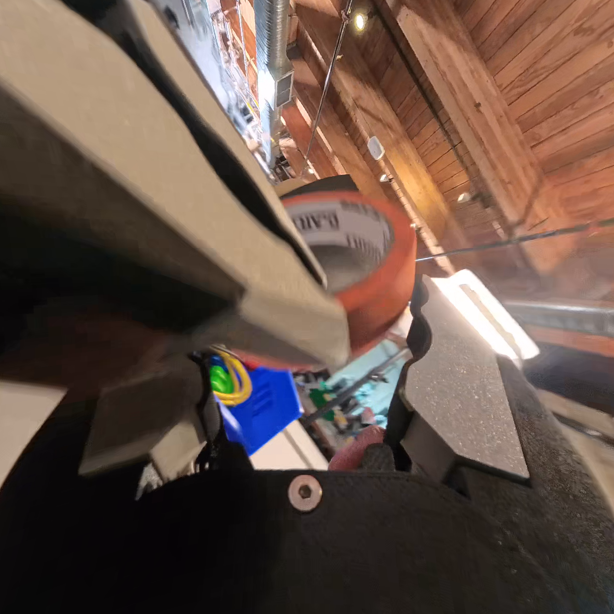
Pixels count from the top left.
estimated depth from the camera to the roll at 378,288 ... 9.0 centimeters
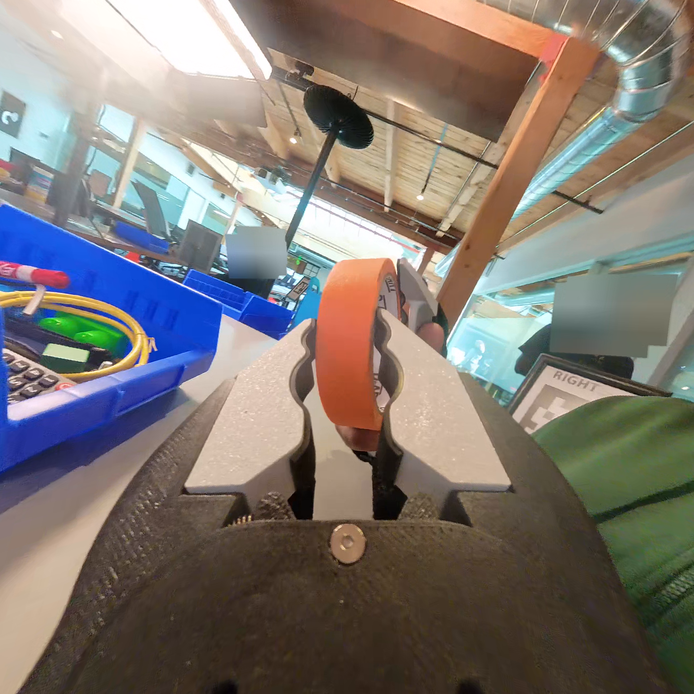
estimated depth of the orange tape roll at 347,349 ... 12.9 centimeters
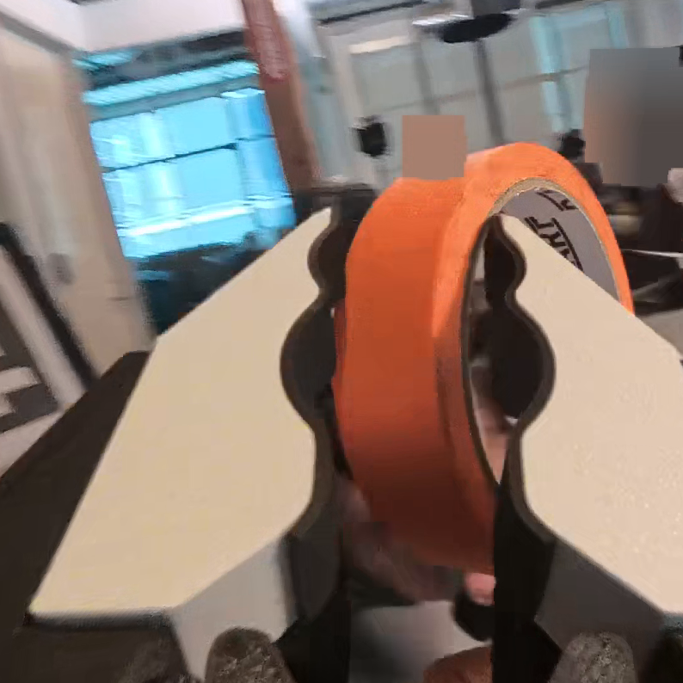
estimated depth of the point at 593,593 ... 6.7 centimeters
